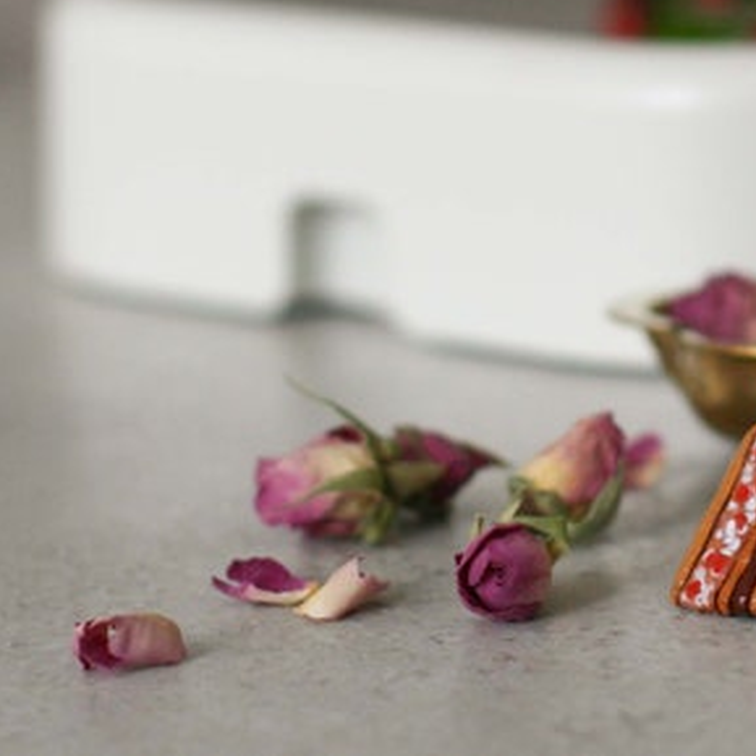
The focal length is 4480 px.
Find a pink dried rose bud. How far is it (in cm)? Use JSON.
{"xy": [364, 480], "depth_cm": 56.6}
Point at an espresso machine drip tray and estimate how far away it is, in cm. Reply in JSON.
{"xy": [610, 119], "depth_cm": 63.6}
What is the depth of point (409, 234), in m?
0.664
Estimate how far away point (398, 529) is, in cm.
57.5
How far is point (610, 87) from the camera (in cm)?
63.7
